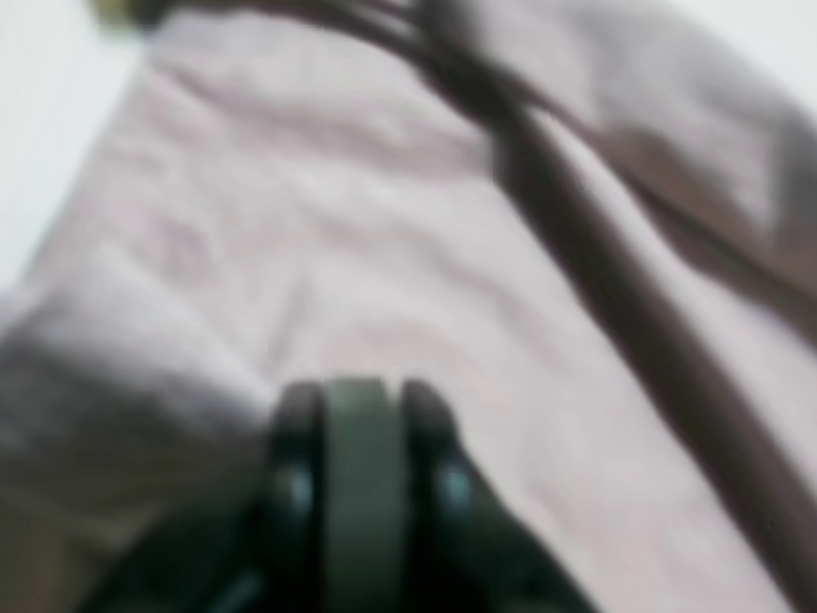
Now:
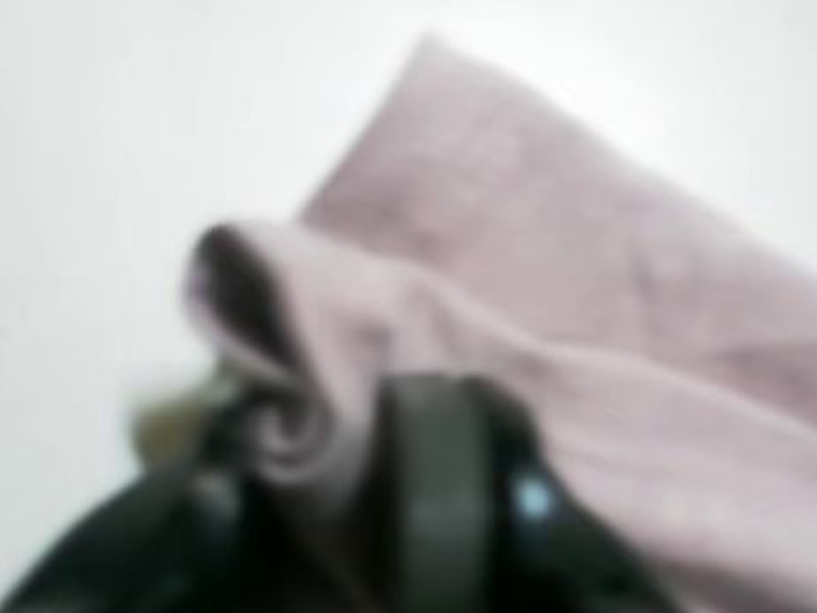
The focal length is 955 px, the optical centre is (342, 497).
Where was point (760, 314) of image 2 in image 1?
out of view
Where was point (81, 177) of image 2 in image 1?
out of view
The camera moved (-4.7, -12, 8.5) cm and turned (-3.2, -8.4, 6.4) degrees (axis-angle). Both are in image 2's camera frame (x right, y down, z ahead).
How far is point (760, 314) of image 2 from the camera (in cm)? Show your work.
In image 1: out of view, so can't triangulate
Depth ≈ 13.2 cm
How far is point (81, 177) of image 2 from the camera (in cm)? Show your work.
In image 1: out of view, so can't triangulate
Depth ≈ 13.0 cm
